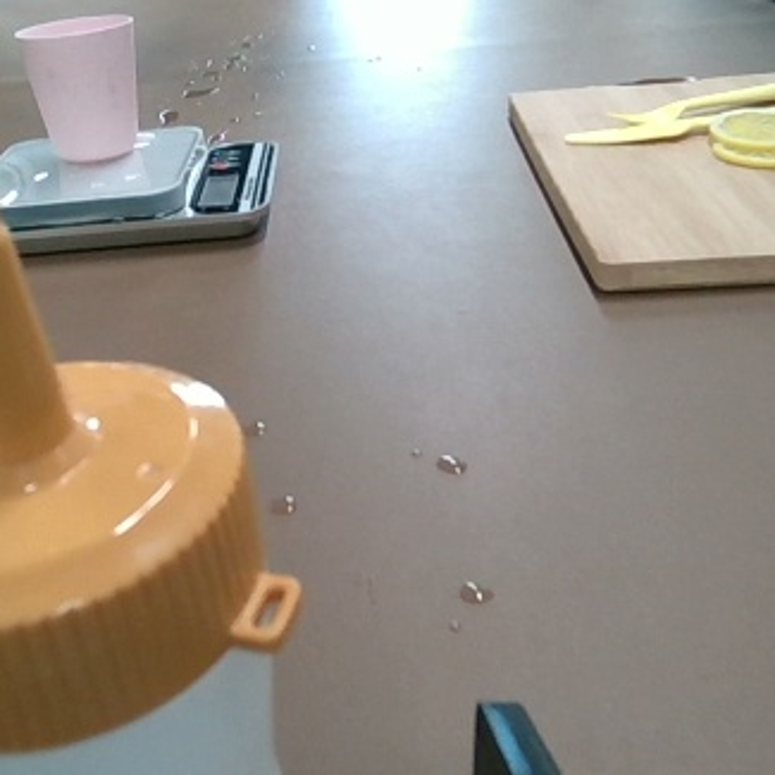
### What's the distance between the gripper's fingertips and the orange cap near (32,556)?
About 3.3 inches from the orange cap.

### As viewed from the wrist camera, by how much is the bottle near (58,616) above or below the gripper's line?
1.8 inches up relative to the gripper axis.

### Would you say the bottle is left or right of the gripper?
That's left.

